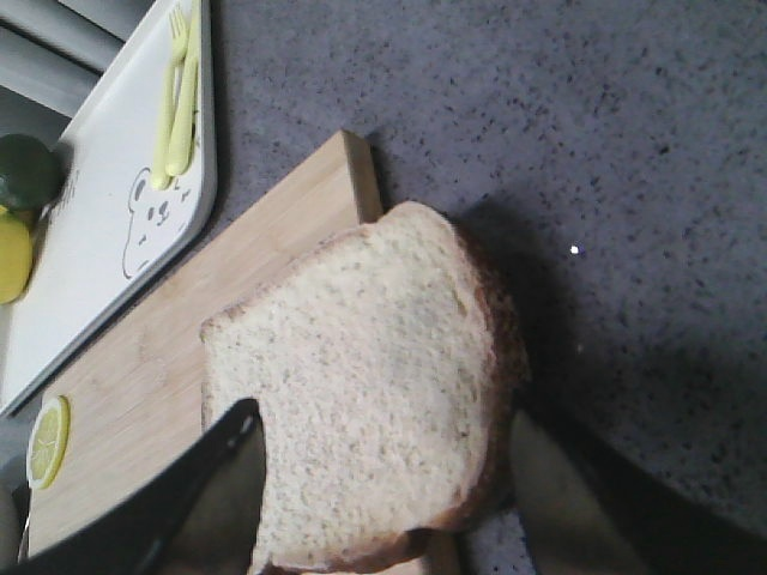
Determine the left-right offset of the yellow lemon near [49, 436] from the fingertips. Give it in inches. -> 8.6 inches to the left
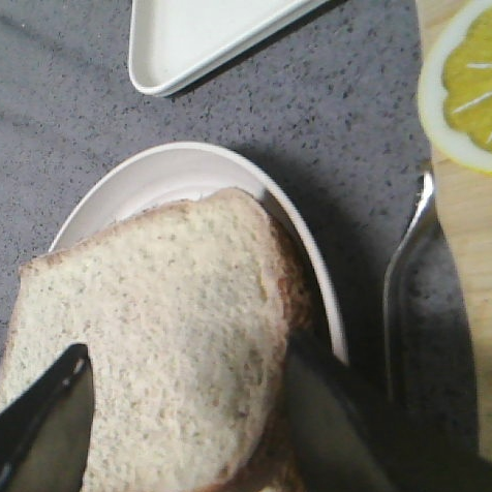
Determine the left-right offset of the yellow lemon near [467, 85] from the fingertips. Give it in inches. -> 3.0 inches to the right
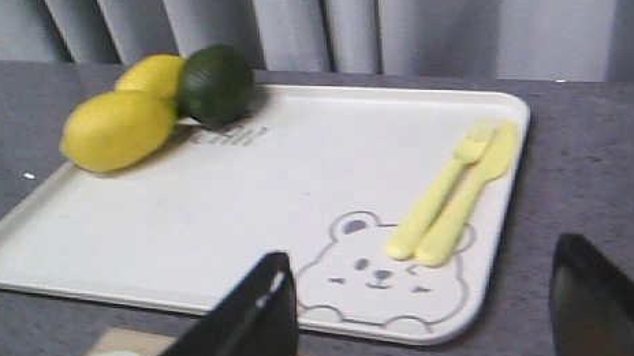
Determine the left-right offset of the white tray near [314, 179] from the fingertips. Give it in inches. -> 3.4 inches to the left
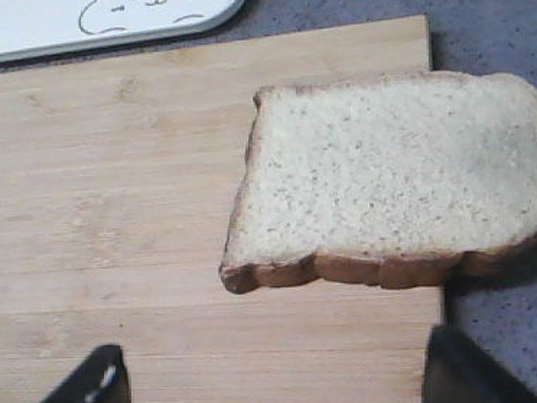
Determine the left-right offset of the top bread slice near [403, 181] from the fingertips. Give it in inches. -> 2.1 inches to the right
